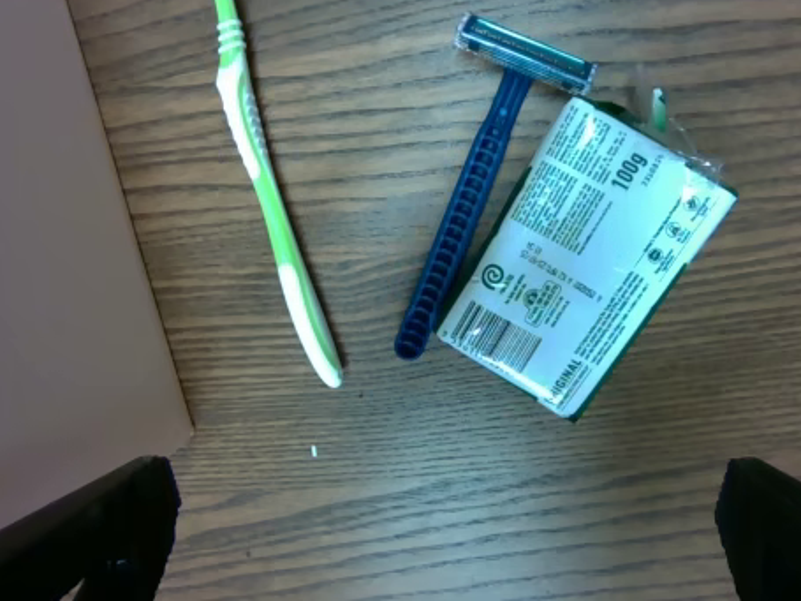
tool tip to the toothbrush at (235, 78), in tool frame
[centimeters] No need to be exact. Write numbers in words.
Seven centimetres left; five centimetres up; thirteen centimetres forward

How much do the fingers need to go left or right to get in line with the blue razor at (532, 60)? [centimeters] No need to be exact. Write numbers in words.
Three centimetres right

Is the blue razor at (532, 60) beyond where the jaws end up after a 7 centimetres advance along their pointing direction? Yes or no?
Yes

